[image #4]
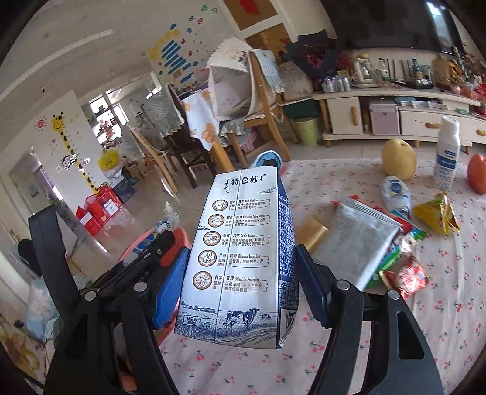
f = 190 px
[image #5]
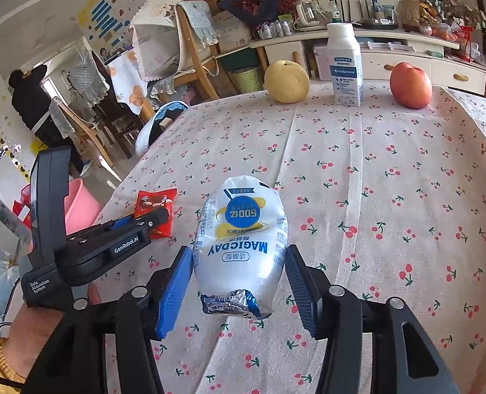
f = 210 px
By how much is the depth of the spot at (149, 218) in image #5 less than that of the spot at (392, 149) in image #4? 5.3 cm
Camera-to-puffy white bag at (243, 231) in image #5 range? 12.1 cm
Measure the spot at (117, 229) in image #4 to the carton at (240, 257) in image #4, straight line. 244.7 cm
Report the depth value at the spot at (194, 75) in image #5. 122.9 cm
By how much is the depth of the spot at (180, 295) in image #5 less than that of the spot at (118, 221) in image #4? 205.5 cm
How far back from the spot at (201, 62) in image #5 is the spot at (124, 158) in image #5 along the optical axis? 51.4 cm
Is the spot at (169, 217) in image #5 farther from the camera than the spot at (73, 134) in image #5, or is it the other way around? The spot at (73, 134) in image #5
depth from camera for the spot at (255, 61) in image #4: 98.0 cm
